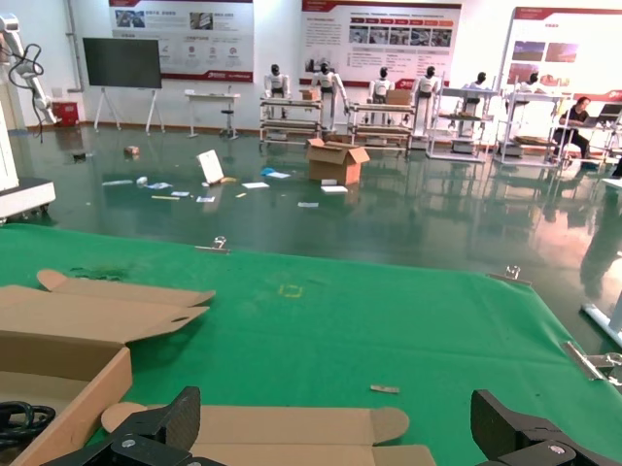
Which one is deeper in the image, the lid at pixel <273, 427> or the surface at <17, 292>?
The surface at <17, 292> is further.
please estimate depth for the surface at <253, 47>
I'd estimate 602 cm.
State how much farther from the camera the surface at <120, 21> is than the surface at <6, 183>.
Roughly 349 cm farther from the camera.
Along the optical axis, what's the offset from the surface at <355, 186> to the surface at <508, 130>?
103 cm, approximately.
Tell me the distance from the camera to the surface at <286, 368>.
I'd estimate 48 cm.
